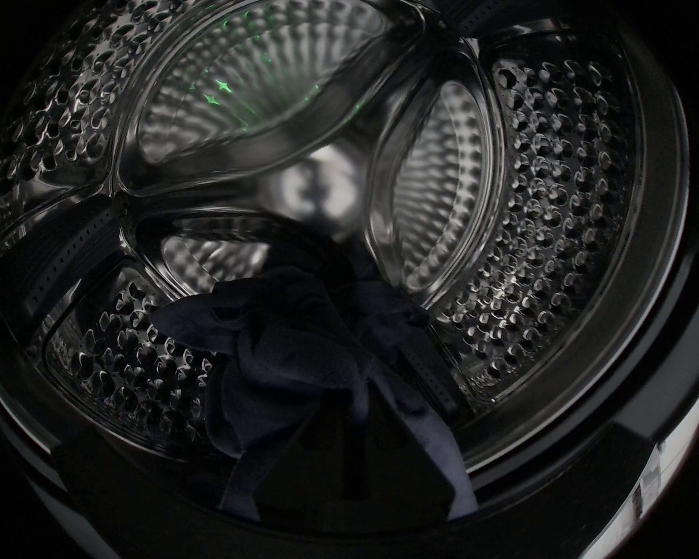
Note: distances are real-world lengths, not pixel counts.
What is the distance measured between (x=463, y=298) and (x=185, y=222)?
1.245 ft

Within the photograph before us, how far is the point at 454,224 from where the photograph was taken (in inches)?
11.59

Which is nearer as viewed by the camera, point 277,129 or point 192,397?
point 277,129

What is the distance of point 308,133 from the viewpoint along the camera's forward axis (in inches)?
4.98

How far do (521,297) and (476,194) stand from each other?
174 millimetres

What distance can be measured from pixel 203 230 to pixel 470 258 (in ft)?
1.202

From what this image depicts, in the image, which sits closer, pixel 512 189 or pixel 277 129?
pixel 277 129

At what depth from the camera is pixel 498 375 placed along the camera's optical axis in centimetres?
17.9

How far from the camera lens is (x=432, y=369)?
0.669 feet

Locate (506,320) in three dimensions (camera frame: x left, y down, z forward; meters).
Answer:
(-0.205, 0.054, 0.198)

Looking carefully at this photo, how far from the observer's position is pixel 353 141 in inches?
5.31

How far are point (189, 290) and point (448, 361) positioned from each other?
14.73 inches

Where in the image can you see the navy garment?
(291, 363)

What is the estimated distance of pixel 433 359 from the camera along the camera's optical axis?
21.7cm

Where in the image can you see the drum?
(552, 218)

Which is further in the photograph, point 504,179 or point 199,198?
point 504,179

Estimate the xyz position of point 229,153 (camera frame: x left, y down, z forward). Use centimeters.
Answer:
(10.3, -10.8, 12.7)

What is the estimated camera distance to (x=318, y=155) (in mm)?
136

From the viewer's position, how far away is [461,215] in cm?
28.4
